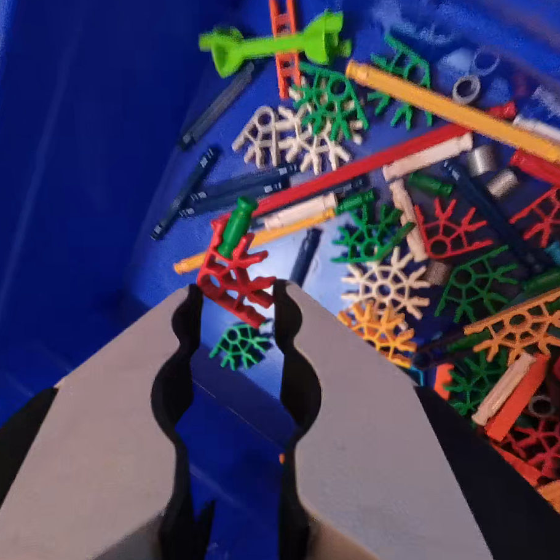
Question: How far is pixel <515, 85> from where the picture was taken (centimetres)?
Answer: 18.7 centimetres.

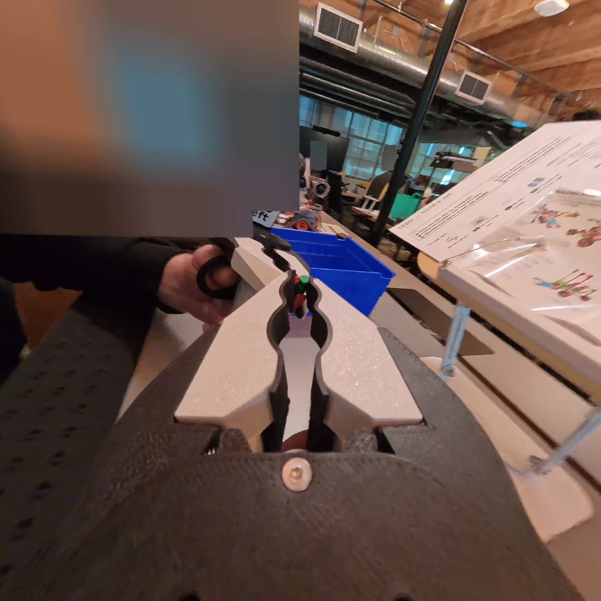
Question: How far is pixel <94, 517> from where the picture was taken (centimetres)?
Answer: 4.7 centimetres.

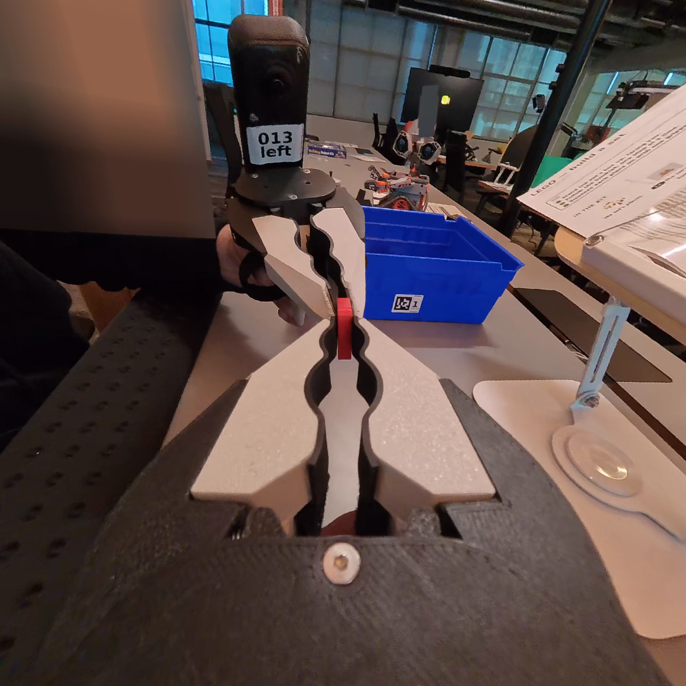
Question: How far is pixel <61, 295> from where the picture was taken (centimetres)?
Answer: 30.3 centimetres.

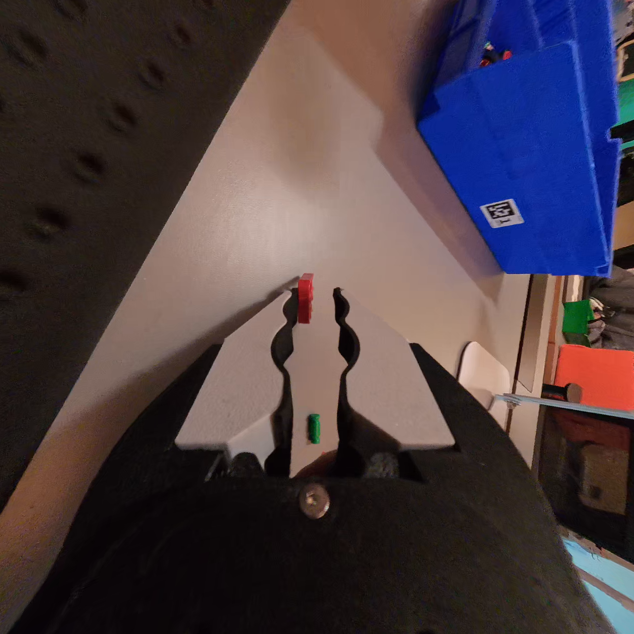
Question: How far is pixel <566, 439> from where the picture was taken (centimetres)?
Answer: 104.3 centimetres.

